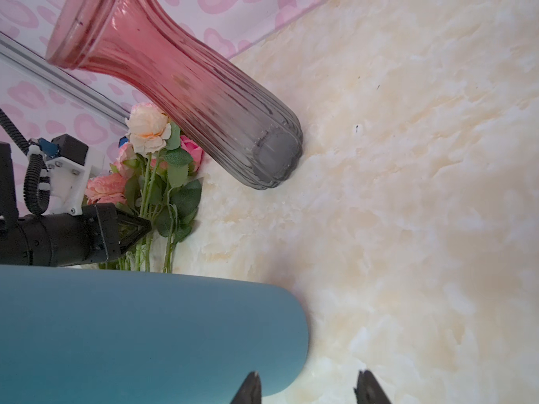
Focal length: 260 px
1. Viewing this photo on a small screen that starts at the top and scrolls down, which of the blue vase seen at 72,353 or the pink vase seen at 119,38 comes into view last?
the blue vase
2. Would it be a mistake to say the blue vase seen at 72,353 is farther from the camera than the pink vase seen at 119,38?
yes
3. To push the white rose seen at 148,124 toward the gripper, which side of it should your hand go on, right or left, as seen from the camera?
left
4. When a scanner sweeps this picture from top to bottom, does it reach the pink vase seen at 119,38 earlier than the blue vase seen at 72,353?
yes
